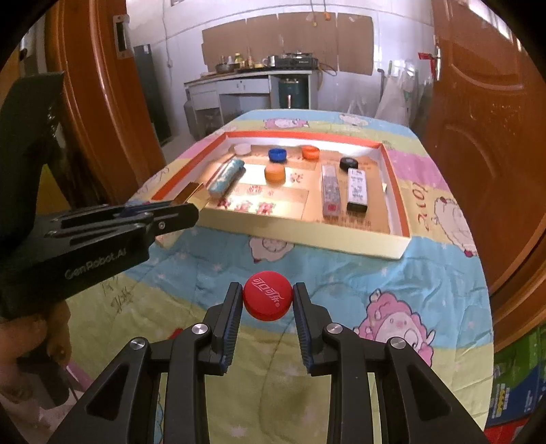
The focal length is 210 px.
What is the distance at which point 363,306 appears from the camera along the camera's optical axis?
0.516 ft

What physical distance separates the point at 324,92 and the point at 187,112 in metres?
1.460

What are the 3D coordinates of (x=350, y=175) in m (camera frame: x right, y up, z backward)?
(0.110, 0.078, -0.263)

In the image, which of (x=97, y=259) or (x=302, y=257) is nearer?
(x=97, y=259)

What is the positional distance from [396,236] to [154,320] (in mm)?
232

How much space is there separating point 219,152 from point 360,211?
27.5 cm

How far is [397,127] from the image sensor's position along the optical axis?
47.7 cm

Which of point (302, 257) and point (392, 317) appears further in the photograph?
point (302, 257)

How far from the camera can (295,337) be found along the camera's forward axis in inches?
5.77

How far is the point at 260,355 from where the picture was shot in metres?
0.139

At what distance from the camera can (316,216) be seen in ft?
0.768

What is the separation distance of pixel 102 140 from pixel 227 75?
5.400 ft

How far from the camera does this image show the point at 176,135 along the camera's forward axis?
253.8 centimetres

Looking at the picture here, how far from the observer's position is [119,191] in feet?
0.976

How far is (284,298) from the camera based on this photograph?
11.5 centimetres

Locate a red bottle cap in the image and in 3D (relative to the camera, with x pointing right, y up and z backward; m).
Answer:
(267, 299), at (-0.001, -0.037, -0.115)

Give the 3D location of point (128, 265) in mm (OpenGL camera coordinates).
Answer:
(-65, -15, -82)

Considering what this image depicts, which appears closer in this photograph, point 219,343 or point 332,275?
point 219,343
